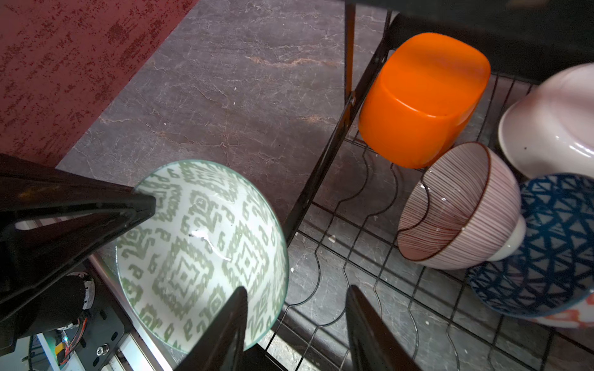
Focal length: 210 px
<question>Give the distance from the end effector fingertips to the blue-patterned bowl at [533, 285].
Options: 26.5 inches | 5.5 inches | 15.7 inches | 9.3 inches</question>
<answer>9.3 inches</answer>
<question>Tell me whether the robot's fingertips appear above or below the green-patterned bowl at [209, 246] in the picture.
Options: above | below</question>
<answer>below</answer>
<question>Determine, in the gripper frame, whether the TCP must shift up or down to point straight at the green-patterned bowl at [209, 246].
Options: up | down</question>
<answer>down</answer>
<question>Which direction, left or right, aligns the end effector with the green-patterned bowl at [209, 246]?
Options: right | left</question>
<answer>left</answer>
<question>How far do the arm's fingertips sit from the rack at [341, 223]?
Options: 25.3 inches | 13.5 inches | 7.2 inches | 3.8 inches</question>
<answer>7.2 inches</answer>
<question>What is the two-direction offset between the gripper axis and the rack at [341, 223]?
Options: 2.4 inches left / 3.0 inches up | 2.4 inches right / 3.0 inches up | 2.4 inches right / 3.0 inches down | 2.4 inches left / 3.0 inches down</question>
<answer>2.4 inches right / 3.0 inches down</answer>
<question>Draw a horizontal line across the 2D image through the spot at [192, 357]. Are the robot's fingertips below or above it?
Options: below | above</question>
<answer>above</answer>
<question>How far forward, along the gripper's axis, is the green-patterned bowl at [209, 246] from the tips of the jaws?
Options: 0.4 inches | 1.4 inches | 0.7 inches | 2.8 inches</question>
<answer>2.8 inches</answer>
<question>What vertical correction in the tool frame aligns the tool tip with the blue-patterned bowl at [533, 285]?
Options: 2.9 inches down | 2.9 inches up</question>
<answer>2.9 inches down</answer>
